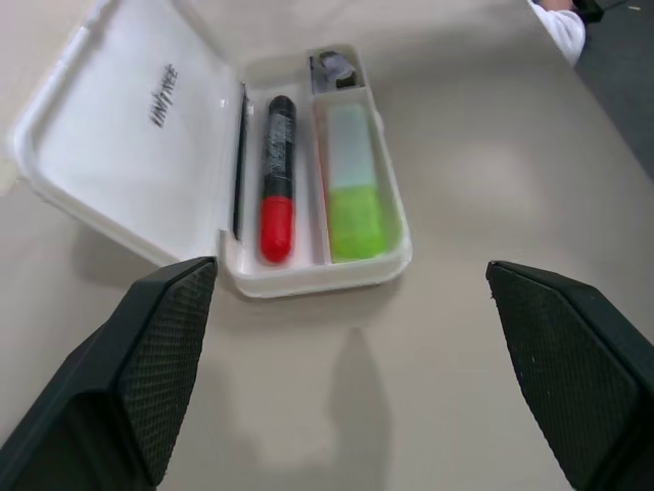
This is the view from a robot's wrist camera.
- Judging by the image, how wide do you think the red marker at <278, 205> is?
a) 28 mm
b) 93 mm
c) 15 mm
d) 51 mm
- c
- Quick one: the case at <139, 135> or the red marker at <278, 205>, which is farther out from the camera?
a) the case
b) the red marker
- b
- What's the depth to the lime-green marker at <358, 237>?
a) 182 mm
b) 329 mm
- a
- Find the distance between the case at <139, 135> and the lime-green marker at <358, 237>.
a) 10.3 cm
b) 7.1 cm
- a
